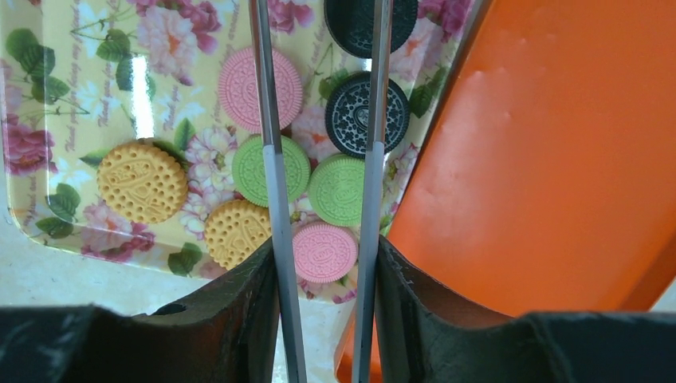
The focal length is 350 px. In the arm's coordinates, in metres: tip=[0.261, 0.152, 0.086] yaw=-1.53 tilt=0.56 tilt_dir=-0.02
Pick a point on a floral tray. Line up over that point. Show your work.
Floral tray: at (111, 63)
Going straight down, the gripper lands at: (327, 198)
Error right in the image ~ -0.113 m
Error up in the image ~ 0.075 m
Image right, in the arm's axes = (cos(yaw), sin(yaw)) = (cos(-1.53), sin(-1.53)) = (0.041, -0.999)
Image up, in the arm's axes = (-sin(yaw), cos(yaw)) = (0.999, 0.041)
Move = error right * image right + error up * image up = -0.113 * (0.041, -0.999) + 0.075 * (0.999, 0.041) = (0.070, 0.116) m
New position = tip + move = (0.261, 0.152) + (0.070, 0.116) = (0.331, 0.268) m
Distance to move = sqrt(0.070**2 + 0.116**2) = 0.135 m
Lined up already (within 0.02 m)? 0.135 >= 0.02, so no
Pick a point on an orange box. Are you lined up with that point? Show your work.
Orange box: at (540, 195)
Going straight down, the gripper lands at: (327, 198)
Error right in the image ~ 0.140 m
Error up in the image ~ -0.004 m
Image right, in the arm's axes = (cos(yaw), sin(yaw)) = (cos(-1.53), sin(-1.53)) = (0.041, -0.999)
Image up, in the arm's axes = (-sin(yaw), cos(yaw)) = (0.999, 0.041)
Move = error right * image right + error up * image up = 0.140 * (0.041, -0.999) + (-0.004) * (0.999, 0.041) = (0.002, -0.140) m
New position = tip + move = (0.261, 0.152) + (0.002, -0.140) = (0.263, 0.012) m
Distance to move = sqrt(0.002**2 + (-0.140)**2) = 0.140 m
Lined up (within 0.02 m)? 0.140 >= 0.02, so no
